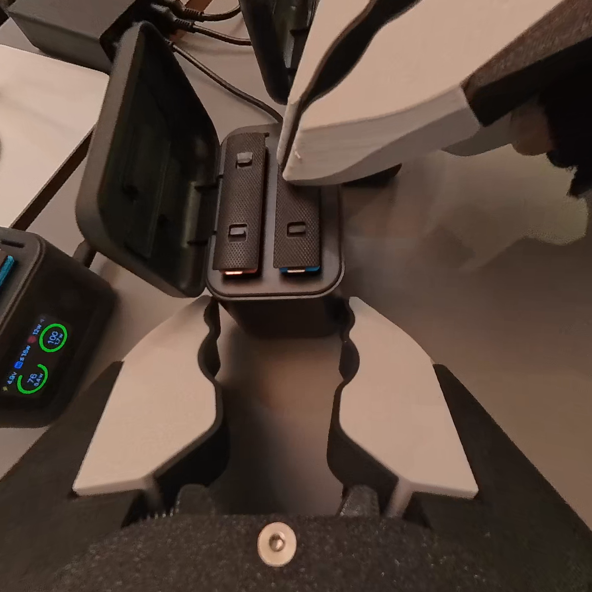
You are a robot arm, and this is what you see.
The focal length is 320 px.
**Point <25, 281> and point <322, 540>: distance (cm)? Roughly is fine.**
Roughly 13 cm in a straight line.

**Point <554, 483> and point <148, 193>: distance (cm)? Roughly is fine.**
Roughly 17 cm in a straight line.

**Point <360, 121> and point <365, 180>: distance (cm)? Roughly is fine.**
Roughly 10 cm in a straight line.

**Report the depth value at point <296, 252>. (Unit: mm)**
Maybe 102 mm.

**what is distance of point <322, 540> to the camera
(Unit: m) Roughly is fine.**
Around 0.05 m.

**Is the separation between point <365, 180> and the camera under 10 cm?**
No.

